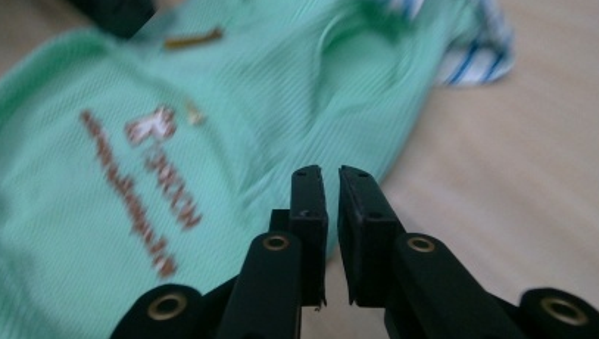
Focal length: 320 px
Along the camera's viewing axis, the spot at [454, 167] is 13.9 cm out.
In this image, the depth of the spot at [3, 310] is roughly 10.2 cm.
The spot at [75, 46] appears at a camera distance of 16.6 cm.
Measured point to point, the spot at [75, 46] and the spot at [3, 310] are 13.0 cm apart.
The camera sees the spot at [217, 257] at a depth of 10.6 cm.
